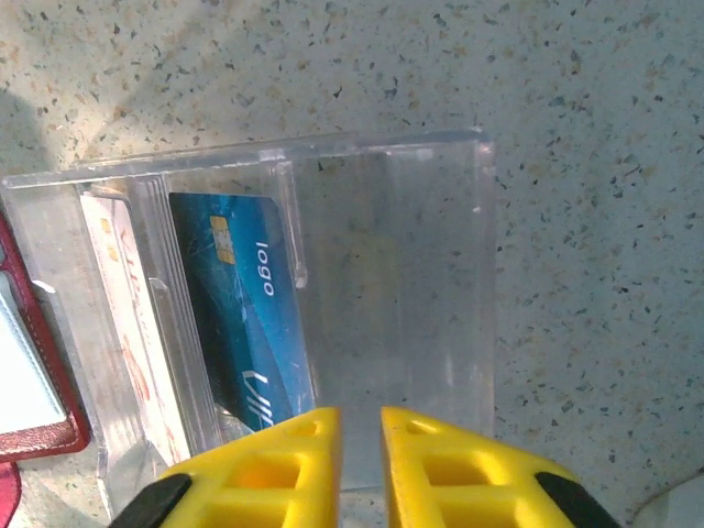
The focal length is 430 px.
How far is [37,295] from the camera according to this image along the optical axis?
150 millimetres

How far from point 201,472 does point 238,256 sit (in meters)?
0.044

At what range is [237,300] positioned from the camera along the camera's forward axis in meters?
0.098

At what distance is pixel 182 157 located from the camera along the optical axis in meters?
0.127

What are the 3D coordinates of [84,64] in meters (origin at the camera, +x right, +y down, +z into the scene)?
(-0.080, -0.061, 0.127)

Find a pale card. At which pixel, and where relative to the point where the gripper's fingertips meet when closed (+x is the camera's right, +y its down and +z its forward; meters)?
(127, 309), offset (-0.061, -0.024, 0.020)

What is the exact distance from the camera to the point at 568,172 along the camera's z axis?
0.412ft

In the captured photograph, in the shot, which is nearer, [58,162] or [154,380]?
[154,380]

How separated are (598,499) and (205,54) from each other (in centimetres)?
20.3

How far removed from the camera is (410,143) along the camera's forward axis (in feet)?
0.415

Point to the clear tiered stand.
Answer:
(418, 276)

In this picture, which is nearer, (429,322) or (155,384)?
(155,384)

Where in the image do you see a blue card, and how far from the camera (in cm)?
[248,319], 9.7 cm

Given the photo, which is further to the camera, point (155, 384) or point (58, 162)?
point (58, 162)

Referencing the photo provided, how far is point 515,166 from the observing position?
126mm

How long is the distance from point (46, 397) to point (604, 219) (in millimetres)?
197

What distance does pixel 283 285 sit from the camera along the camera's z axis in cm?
8.9

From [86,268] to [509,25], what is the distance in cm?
15.1

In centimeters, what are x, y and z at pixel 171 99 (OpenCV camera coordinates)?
(-5.5, -5.0, 12.8)

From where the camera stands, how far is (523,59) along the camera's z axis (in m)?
0.118
